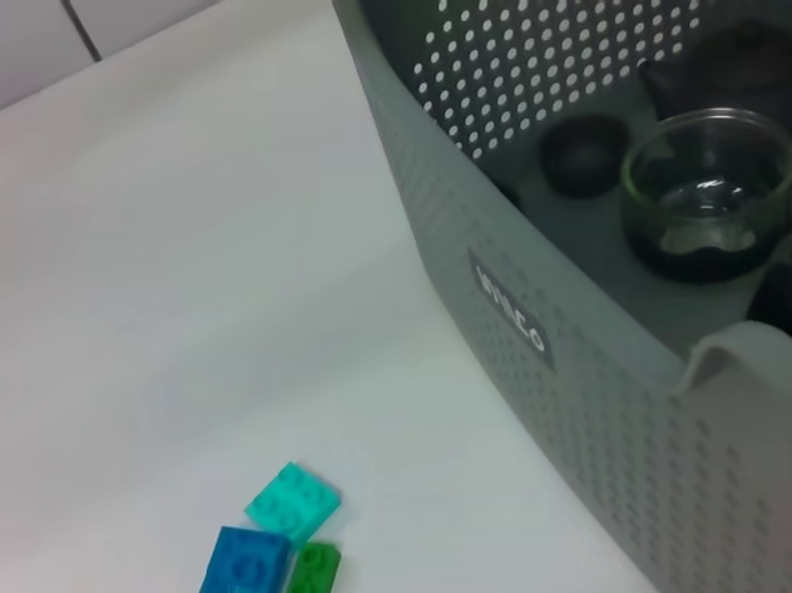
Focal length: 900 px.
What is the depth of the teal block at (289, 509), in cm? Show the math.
Real span ~ 3.1 cm
Endpoints: (271, 531), (317, 479)
Span in the image = sqrt((317 - 271)**2 + (531 - 479)**2) = 69 px
Distance from the camera = focal length * real span / span in the image = 900 * 3.1 / 69 = 40.4 cm
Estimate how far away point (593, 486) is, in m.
0.33
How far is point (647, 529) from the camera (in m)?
0.30
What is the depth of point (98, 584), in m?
0.41
